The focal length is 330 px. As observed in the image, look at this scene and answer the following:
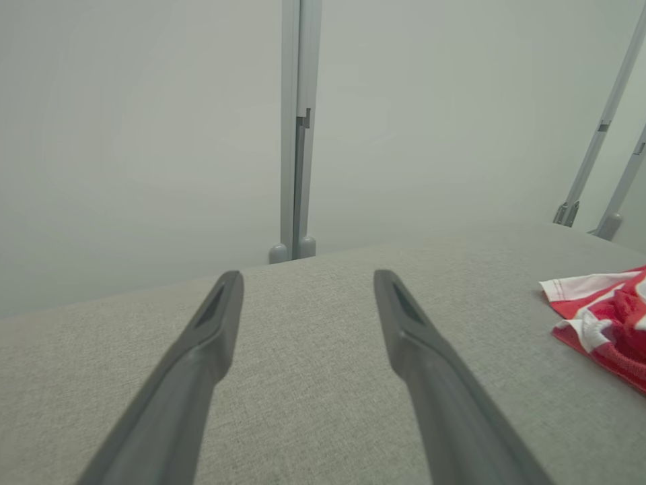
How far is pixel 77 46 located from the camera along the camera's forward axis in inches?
16.44

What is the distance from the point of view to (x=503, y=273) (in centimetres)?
37.5

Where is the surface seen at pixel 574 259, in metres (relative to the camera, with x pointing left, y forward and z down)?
(-0.325, 0.425, 0.021)

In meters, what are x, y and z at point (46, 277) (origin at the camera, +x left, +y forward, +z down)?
(0.446, 0.509, 0.056)

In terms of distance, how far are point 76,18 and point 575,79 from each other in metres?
1.096

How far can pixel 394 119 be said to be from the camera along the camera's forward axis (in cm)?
69.5

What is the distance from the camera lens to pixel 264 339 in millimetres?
253

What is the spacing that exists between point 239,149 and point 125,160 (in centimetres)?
17.8

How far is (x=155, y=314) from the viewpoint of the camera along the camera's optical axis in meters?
0.283

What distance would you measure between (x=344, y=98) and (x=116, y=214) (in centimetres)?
44.7

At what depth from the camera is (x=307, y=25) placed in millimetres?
546

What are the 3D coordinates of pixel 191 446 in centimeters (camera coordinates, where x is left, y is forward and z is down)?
(2.5, 6.0, 3.9)

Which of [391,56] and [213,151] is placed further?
[391,56]

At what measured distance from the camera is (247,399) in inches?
7.96

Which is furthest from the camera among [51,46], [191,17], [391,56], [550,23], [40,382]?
[550,23]

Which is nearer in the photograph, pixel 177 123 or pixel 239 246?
pixel 177 123

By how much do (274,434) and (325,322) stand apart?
0.106 metres

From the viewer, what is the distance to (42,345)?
243 mm

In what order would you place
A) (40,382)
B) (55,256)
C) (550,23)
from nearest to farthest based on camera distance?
(40,382)
(55,256)
(550,23)

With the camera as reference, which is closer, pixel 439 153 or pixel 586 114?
pixel 439 153

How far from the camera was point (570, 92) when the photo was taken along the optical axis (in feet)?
2.928

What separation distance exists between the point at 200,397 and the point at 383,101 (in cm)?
69.0

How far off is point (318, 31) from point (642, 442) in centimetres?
63.3
